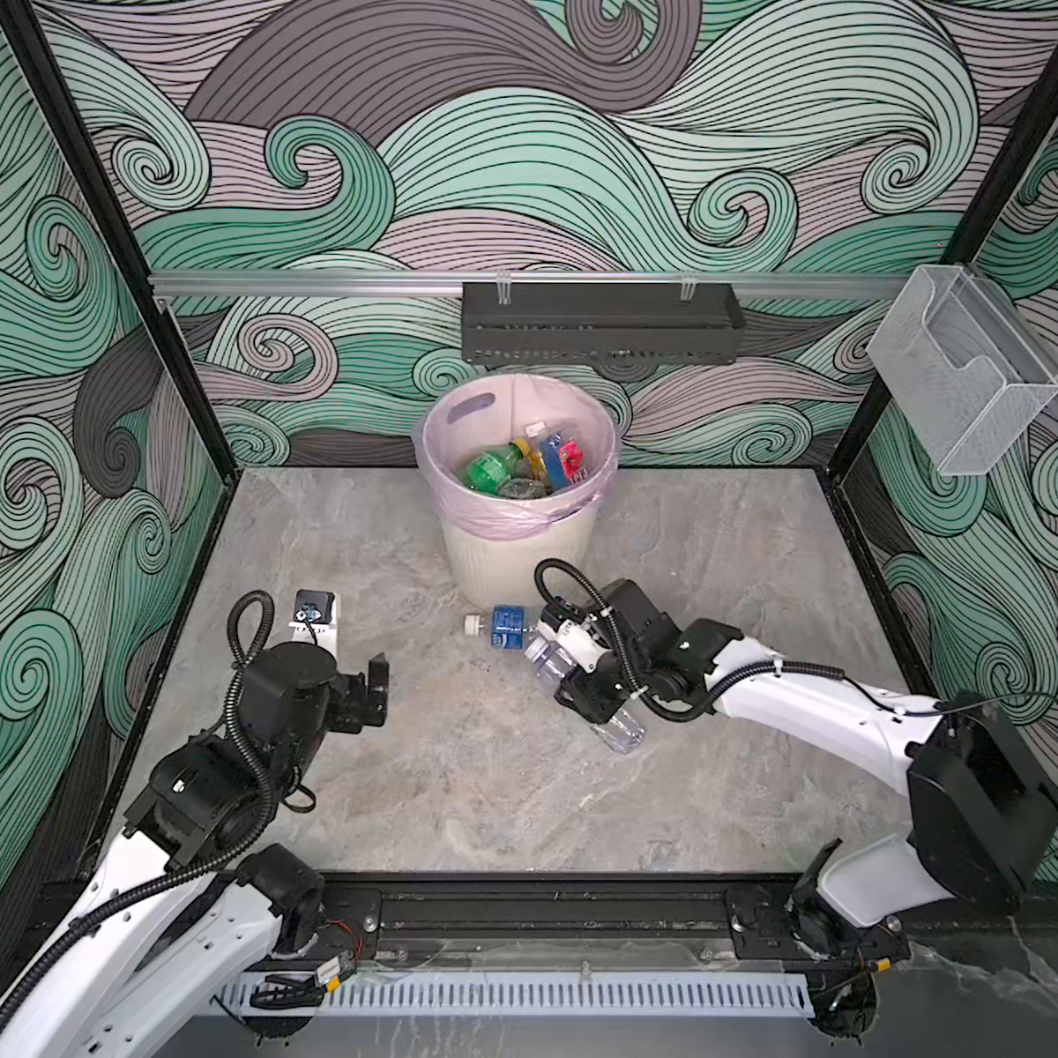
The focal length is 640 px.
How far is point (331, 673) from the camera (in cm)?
52.5
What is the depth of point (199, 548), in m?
1.177
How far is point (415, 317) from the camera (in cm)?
102.1
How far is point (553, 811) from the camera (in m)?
0.837
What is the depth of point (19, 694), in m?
0.747
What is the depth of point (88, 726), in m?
0.865
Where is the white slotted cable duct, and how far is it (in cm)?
(723, 994), 70.9 cm
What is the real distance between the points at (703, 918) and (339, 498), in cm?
86.3
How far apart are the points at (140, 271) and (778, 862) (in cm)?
119.0
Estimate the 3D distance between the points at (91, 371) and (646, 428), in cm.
89.6
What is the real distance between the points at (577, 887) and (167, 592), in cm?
78.3
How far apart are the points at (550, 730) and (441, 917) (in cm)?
26.7
